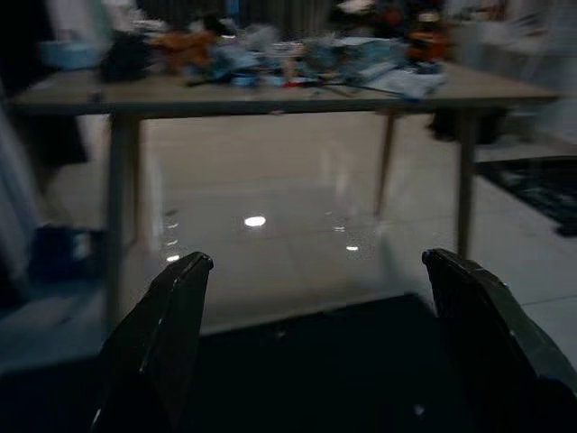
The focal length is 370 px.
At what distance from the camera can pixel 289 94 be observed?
0.779 meters

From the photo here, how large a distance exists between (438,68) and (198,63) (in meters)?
0.598

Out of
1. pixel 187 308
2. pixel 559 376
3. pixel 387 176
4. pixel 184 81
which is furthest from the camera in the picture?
pixel 387 176

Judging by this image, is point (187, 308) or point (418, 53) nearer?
point (187, 308)

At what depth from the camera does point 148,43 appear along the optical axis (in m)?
0.870

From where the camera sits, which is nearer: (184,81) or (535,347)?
(535,347)

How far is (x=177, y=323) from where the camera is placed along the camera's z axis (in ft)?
0.264

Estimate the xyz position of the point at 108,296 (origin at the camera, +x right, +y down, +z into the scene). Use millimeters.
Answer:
(-440, 195, 864)

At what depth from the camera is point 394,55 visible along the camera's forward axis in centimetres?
104.1

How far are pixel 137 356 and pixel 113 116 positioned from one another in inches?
31.01

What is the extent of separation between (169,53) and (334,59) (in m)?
0.411

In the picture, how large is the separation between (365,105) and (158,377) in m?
0.792

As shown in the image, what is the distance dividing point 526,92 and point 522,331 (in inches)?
40.72

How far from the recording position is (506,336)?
71mm

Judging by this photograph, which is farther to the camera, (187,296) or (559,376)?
(187,296)

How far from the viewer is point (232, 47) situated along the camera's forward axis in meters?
0.849

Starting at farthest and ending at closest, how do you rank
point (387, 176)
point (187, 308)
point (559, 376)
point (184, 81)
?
point (387, 176)
point (184, 81)
point (187, 308)
point (559, 376)

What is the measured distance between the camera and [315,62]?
3.053 feet

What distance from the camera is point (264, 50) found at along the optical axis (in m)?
0.935

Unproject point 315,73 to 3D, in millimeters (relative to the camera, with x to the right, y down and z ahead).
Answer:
(51, -341, 896)

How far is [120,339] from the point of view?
71mm

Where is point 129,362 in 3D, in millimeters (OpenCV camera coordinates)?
(-30, 26, 65)
